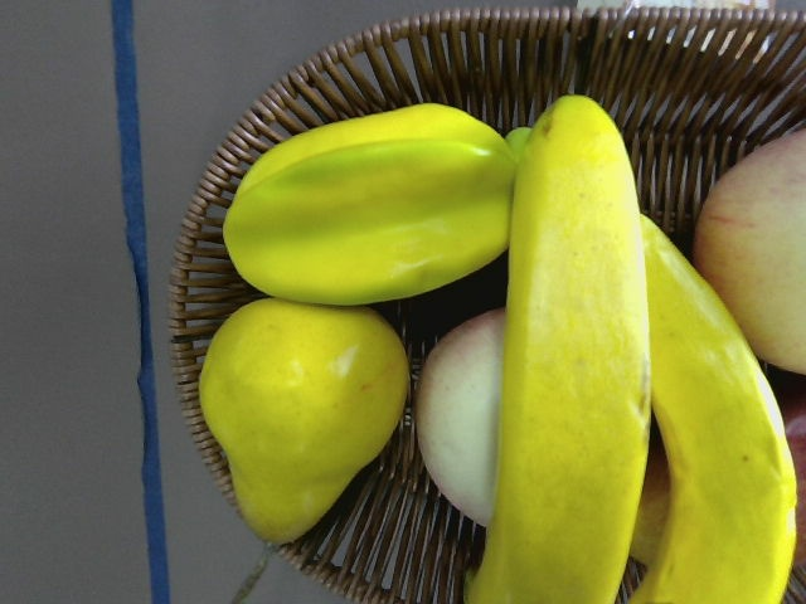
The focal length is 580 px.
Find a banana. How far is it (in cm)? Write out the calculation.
Position in the image: (574, 390)
Edge pixels: (504, 347), (647, 364)
Size in pixels = sqrt((647 - 504)^2 + (364 - 347)^2) = 144 px
Actual size: about 3.6 cm
Depth = focal length * actual size / size in pixels = 580 * 3.6 / 144 = 14.5 cm
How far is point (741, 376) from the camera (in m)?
0.169
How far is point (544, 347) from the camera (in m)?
0.149
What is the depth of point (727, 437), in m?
0.169
